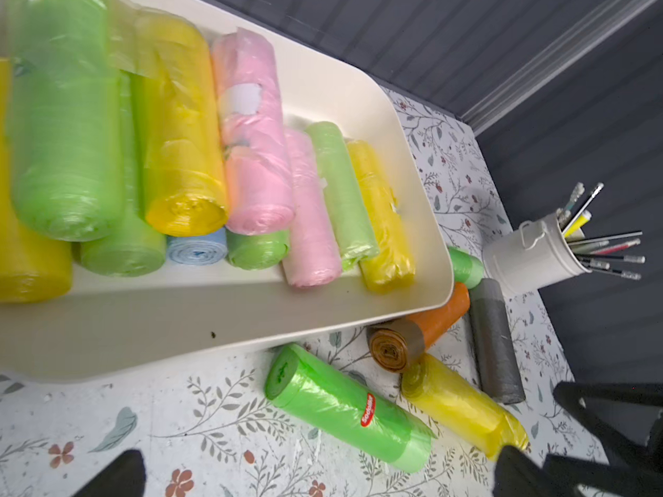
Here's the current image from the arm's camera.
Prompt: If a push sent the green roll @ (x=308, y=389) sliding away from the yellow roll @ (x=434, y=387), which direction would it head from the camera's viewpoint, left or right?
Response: left

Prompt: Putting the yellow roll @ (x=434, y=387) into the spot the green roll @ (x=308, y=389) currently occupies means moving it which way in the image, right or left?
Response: left

